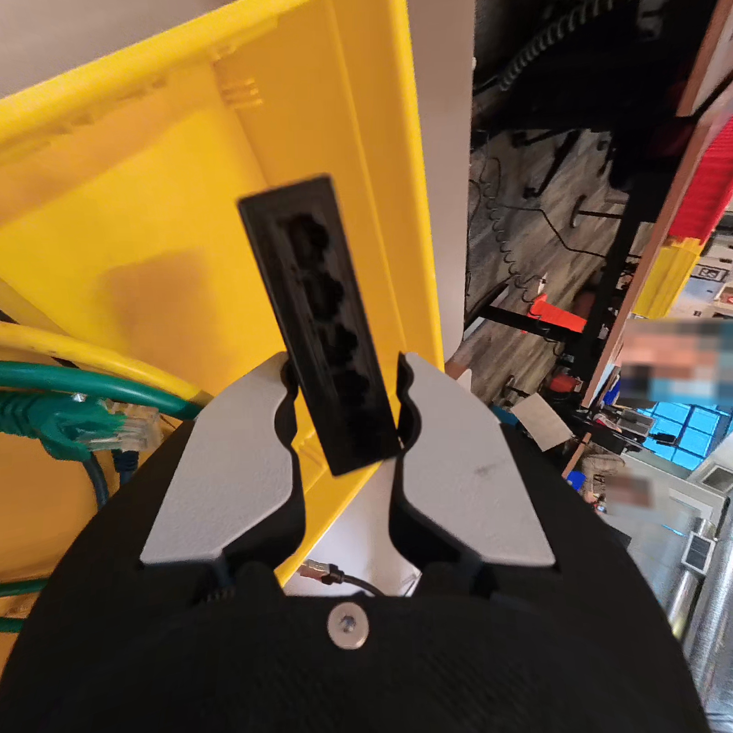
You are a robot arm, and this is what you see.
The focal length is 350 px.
Q: the depth at the surface at (657, 168)? (in centimetres)
A: about 118.1 cm
Q: What's the depth to the surface at (412, 297)? (in centimetres)
A: about 20.4 cm
Q: Say the depth of the surface at (275, 17). (in centimetres)
A: about 9.1 cm
Q: Give me the depth of the surface at (393, 606). (in centimetres)
A: about 5.1 cm
